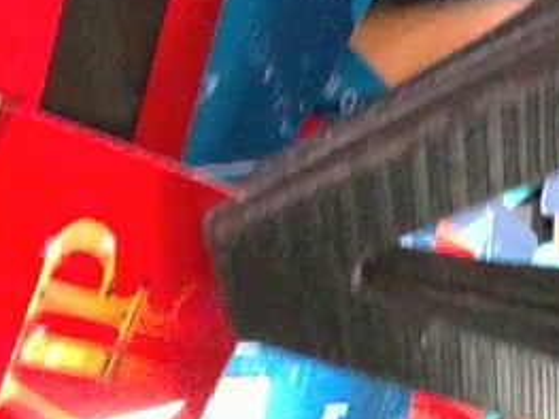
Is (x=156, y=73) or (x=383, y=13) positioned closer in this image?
(x=156, y=73)

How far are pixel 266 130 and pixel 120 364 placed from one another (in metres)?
0.03

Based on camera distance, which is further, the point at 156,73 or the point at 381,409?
the point at 381,409

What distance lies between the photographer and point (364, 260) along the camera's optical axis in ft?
0.28

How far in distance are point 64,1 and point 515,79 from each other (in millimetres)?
43

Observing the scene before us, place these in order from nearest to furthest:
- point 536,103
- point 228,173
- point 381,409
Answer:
point 536,103
point 228,173
point 381,409

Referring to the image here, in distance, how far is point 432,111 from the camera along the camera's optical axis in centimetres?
7.9

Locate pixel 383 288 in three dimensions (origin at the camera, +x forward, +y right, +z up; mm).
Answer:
(87, 11, -8)

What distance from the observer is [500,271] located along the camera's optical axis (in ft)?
0.33

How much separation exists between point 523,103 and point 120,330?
0.05 metres

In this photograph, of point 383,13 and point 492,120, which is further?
point 383,13

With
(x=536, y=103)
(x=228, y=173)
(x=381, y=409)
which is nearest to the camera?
(x=536, y=103)

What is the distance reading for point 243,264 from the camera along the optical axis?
87 mm

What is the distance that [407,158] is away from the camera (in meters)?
0.08

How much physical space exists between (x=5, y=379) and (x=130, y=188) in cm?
2.4

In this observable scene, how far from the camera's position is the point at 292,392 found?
0.11 m

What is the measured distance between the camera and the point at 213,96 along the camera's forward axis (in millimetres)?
94

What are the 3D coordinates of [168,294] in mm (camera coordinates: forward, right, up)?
(96, -13, -10)

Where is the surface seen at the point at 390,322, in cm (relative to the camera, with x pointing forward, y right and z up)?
(8.5, 1.1, -1.2)

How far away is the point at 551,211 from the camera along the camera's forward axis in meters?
0.15

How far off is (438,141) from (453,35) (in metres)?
0.05

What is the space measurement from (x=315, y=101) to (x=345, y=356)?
3.3 centimetres

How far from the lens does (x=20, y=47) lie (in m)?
0.08
